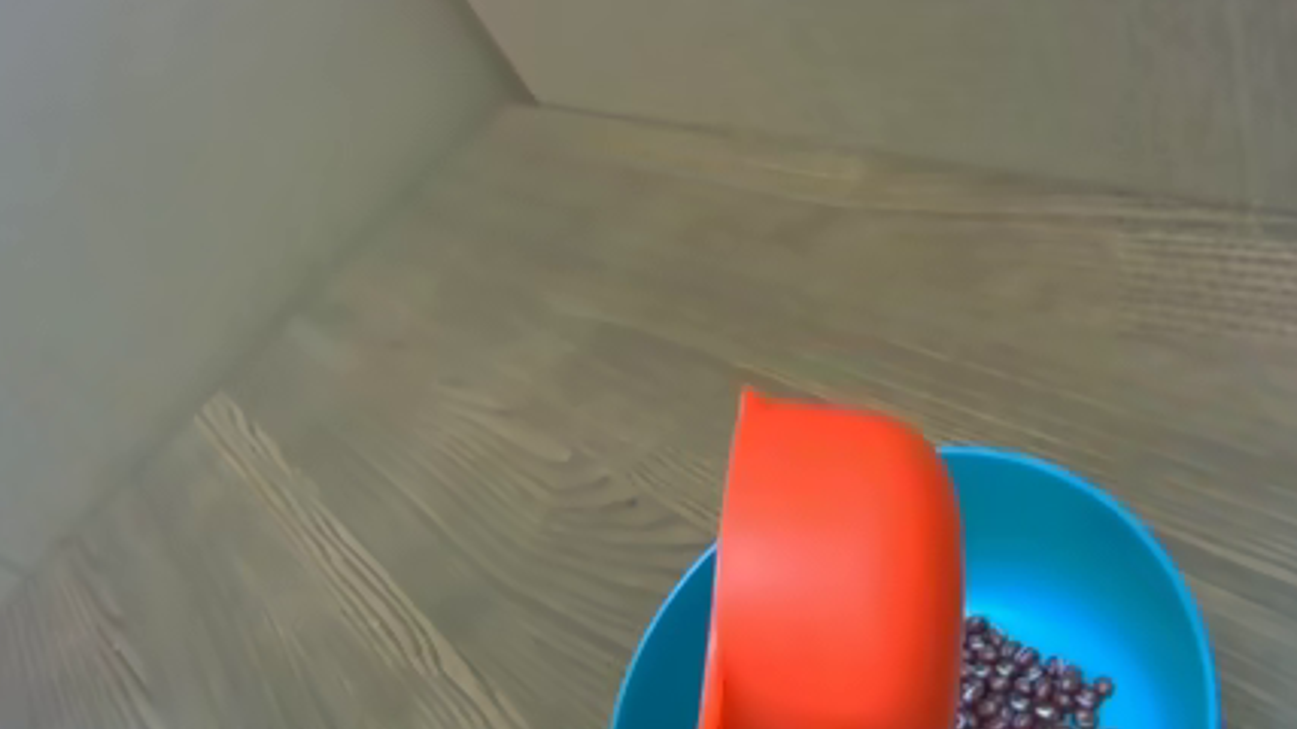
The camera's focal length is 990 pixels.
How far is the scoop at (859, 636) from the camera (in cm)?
12.9
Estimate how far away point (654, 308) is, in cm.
61.0
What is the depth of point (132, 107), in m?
0.769
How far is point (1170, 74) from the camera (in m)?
0.400
